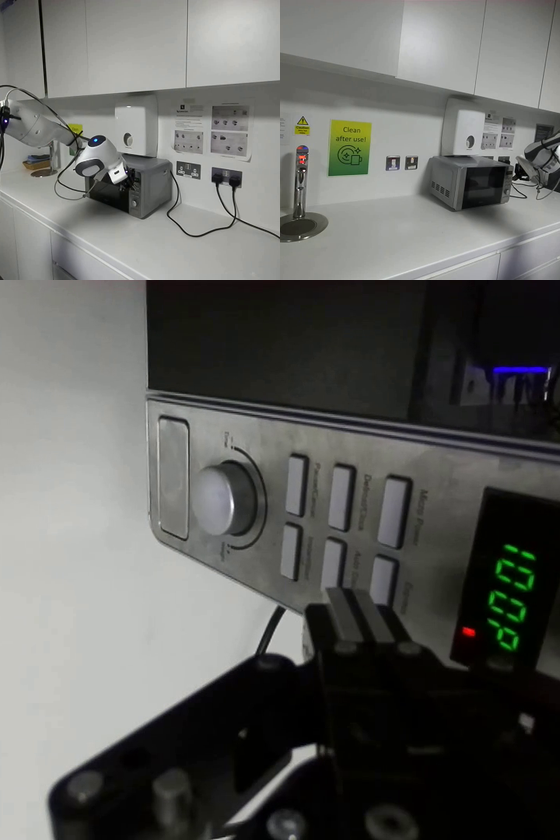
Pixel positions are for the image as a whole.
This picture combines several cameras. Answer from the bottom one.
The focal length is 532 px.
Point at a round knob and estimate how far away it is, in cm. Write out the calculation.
Pixel: (223, 500)
Edge pixels: (220, 464), (231, 535)
Apparent span = √((231 - 220)² + (535 - 464)²) = 72 px
Real span ≈ 3.0 cm
Depth = focal length × real span / apparent span = 532 × 3.0 / 72 = 22.2 cm
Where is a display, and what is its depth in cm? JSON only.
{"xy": [514, 584], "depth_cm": 14.8}
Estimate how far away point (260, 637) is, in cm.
40.9
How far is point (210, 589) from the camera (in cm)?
36.2
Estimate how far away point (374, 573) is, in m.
0.18
